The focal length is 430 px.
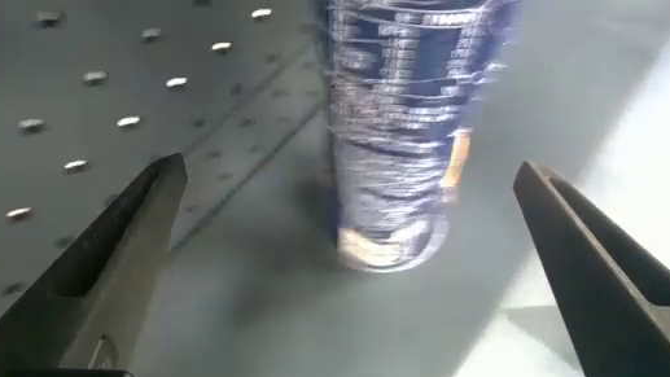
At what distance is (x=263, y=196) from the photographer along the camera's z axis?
9.49 inches

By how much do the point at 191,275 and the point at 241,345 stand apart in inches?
1.79

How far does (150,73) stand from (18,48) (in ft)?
0.144

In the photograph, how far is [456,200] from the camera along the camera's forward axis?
25.0 centimetres

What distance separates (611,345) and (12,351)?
0.111 meters

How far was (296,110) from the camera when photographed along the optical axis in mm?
243

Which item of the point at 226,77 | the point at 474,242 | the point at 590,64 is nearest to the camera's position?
the point at 226,77

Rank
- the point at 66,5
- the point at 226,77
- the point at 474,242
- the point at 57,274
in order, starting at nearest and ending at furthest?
1. the point at 57,274
2. the point at 66,5
3. the point at 226,77
4. the point at 474,242

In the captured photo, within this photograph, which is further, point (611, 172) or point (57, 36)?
point (611, 172)

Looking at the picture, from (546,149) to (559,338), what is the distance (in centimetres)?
11.5

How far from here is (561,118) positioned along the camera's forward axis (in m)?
0.280

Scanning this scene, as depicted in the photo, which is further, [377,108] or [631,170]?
[631,170]

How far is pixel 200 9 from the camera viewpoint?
0.482 ft

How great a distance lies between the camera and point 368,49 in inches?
4.39

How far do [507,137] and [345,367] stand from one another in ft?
0.566

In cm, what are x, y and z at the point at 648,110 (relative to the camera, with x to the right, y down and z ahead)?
(20.4, -5.0, 28.3)

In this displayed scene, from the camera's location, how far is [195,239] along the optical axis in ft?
0.742

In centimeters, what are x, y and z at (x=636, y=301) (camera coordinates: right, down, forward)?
(5.7, 2.1, 8.1)

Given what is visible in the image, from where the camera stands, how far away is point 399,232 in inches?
6.84

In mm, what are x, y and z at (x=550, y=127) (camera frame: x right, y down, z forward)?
(137, -39, 277)

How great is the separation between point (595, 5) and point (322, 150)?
9.84 inches

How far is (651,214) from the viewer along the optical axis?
24.6cm
